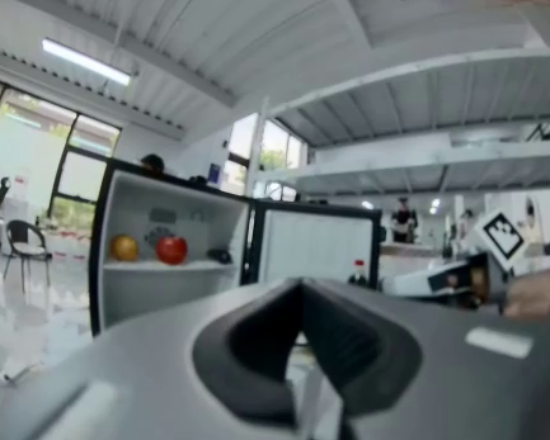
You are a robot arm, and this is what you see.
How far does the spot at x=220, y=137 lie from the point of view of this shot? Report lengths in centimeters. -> I'd estimate 435 centimeters.
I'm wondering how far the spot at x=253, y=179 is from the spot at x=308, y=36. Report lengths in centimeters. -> My estimate is 151 centimeters.
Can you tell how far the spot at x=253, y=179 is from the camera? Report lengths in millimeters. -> Somewhere near 1069 millimeters.
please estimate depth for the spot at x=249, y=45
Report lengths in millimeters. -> Around 1442 millimeters.
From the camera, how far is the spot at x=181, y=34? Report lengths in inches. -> Maybe 52 inches.
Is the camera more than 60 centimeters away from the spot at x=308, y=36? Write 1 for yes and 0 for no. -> 1
